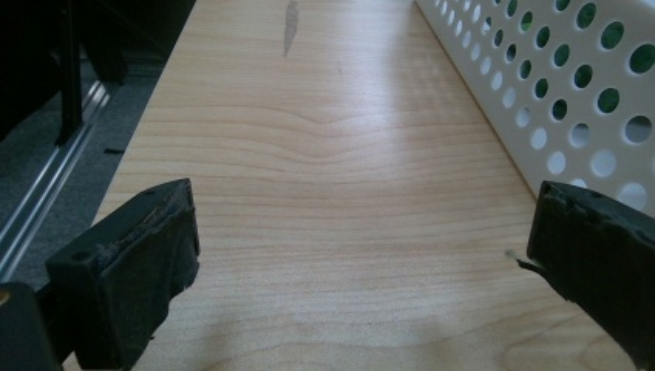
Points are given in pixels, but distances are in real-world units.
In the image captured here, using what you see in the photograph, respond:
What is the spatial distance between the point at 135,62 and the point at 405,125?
4.064 feet

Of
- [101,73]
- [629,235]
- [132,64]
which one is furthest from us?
[132,64]

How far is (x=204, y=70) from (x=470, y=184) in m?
0.166

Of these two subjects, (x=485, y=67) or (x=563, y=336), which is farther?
(x=485, y=67)

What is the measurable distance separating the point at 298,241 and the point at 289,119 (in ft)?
0.248

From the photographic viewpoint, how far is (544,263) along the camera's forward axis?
85mm

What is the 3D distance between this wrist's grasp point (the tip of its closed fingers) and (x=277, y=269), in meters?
0.044

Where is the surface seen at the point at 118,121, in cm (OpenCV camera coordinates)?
(-63.0, -19.4, 100.1)

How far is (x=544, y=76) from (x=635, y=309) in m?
0.119

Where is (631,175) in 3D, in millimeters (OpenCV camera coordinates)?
(103, -4, 113)

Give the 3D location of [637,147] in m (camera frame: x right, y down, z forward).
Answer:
(0.103, -0.013, 0.111)

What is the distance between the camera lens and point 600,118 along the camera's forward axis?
4.89 inches

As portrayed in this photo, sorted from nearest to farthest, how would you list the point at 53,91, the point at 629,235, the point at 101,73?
the point at 629,235 < the point at 53,91 < the point at 101,73

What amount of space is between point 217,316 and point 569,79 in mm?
165

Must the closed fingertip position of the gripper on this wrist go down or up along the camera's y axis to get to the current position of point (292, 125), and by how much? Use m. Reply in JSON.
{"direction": "up", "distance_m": 0.034}

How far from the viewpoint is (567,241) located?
0.256 feet

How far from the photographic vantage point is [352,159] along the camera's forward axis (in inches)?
6.59

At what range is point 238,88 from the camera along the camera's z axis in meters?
0.195

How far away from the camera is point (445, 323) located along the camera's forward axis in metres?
0.120

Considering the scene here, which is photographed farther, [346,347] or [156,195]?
[346,347]

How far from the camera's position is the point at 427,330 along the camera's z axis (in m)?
0.118

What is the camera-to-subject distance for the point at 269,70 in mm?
210

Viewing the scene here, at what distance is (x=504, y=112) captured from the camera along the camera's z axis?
17.9 centimetres

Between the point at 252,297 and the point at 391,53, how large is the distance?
19.3 cm

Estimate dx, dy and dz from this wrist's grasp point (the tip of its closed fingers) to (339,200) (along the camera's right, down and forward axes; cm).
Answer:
(-0.5, 0.4, 3.9)

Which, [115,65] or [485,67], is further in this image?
[115,65]

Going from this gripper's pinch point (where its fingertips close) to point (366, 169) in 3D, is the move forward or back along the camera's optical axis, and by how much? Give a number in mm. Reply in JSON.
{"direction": "forward", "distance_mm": 53}
